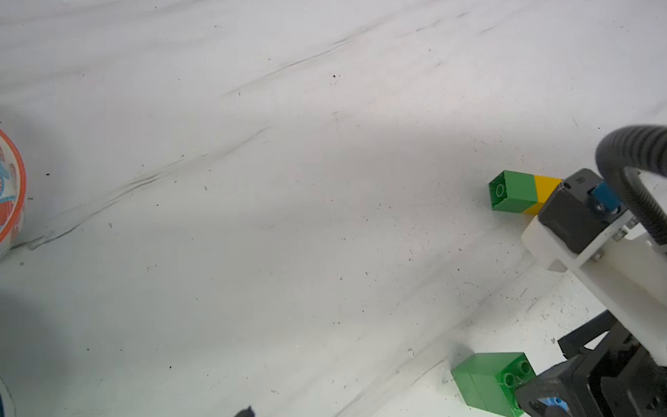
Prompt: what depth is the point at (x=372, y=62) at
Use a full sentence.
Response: The point at (x=372, y=62) is at a depth of 40 centimeters.

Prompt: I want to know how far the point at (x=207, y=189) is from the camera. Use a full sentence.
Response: The camera sees the point at (x=207, y=189) at a depth of 32 centimeters.

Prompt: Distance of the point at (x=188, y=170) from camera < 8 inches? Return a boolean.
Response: false

